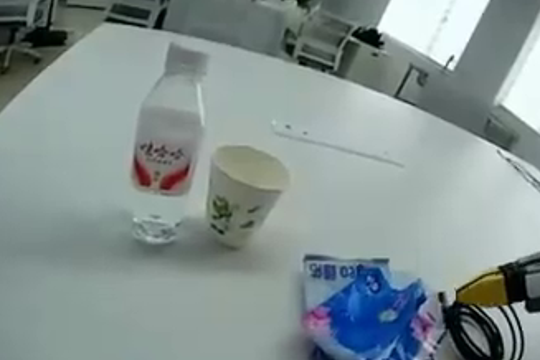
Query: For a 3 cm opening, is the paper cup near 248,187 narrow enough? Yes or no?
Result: no
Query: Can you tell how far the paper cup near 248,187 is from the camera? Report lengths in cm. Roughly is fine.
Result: 28 cm or so.
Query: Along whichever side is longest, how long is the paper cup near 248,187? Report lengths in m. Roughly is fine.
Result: 0.09 m end to end.
